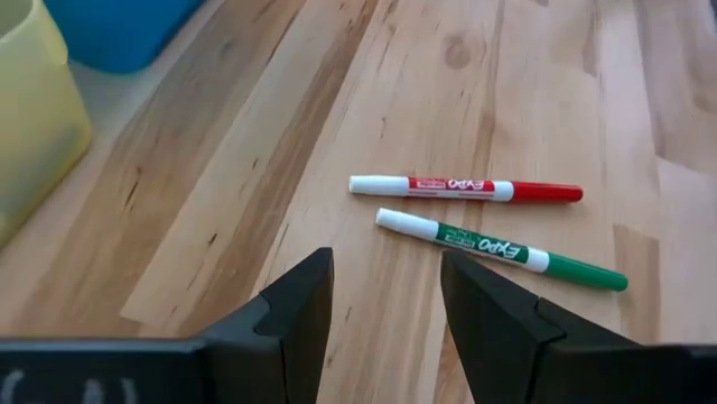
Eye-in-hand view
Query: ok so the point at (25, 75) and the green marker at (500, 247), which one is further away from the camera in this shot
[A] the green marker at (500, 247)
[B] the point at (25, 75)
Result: [A]
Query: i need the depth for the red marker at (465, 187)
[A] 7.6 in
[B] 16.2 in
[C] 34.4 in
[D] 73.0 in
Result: [A]
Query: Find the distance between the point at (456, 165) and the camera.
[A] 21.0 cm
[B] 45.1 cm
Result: [A]
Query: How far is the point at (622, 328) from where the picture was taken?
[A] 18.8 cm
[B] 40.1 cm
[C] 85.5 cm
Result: [A]
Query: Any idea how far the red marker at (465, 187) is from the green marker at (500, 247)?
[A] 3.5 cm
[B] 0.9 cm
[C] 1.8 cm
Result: [A]
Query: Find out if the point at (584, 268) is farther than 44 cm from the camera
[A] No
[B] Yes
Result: [A]
